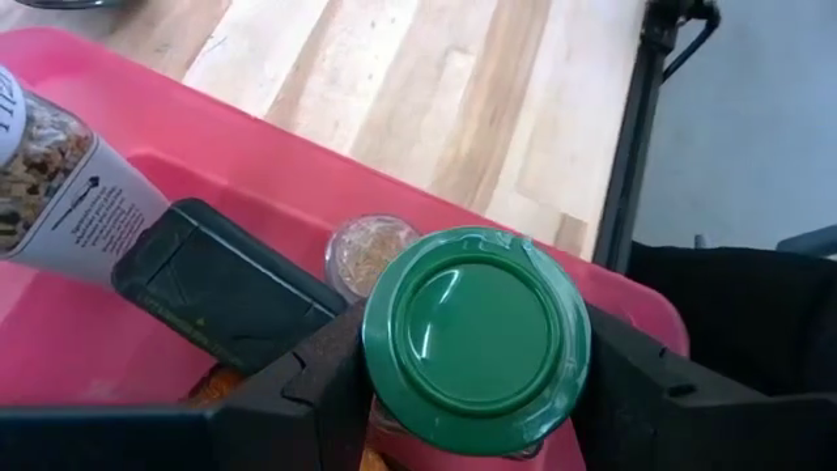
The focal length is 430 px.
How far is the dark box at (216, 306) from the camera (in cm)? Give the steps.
True size ≈ 3.0 cm
Edges: (192, 342), (261, 242)
Size in pixels = √((261 - 192)² + (342 - 242)²) = 121 px
Distance from the camera = focal length · true size / size in pixels = 430 · 3.0 / 121 = 10.7 cm
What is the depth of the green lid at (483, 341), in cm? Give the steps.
True size ≈ 4.4 cm
Edges: (362, 336), (590, 346)
Size in pixels = √((590 - 362)² + (346 - 336)²) = 228 px
Distance from the camera = focal length · true size / size in pixels = 430 · 4.4 / 228 = 8.3 cm
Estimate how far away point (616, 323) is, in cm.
8.7
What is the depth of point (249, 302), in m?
0.11
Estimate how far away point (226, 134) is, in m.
0.20
